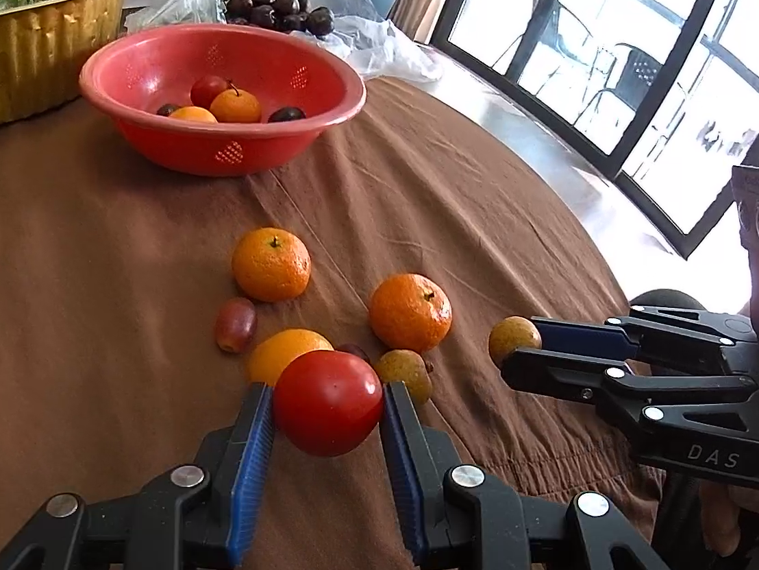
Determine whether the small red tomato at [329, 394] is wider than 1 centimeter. Yes.
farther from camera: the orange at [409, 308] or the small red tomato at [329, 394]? The orange is the farther one.
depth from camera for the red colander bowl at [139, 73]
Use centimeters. 27.7 centimeters from the camera.
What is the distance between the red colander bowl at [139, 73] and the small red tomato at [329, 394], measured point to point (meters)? About 0.297 meters apart.
